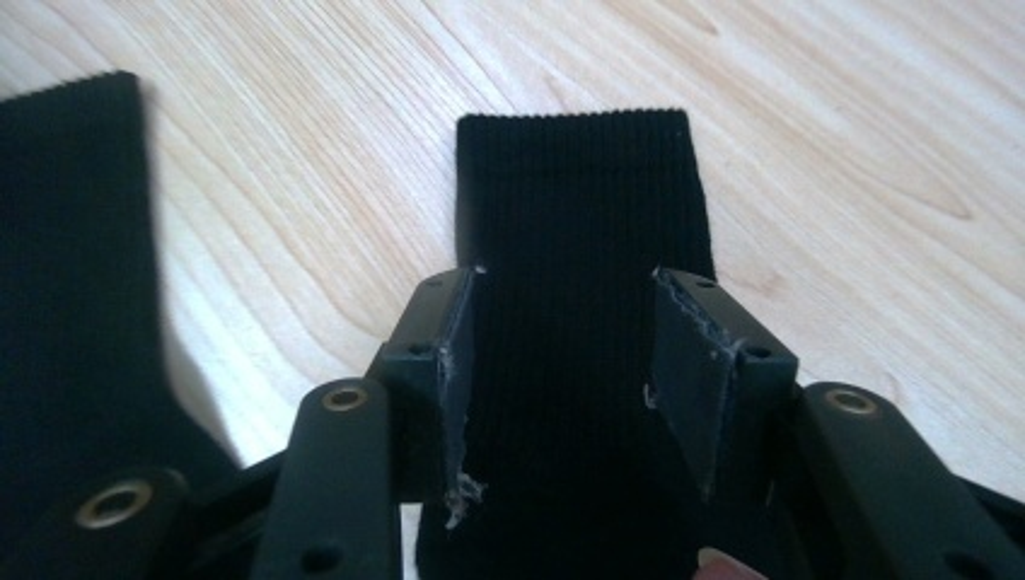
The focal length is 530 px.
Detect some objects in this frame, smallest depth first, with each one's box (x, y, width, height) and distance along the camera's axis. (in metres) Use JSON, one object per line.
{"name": "black sock", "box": [0, 72, 234, 486], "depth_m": 0.136}
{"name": "black sock", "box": [418, 111, 295, 469], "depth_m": 0.156}

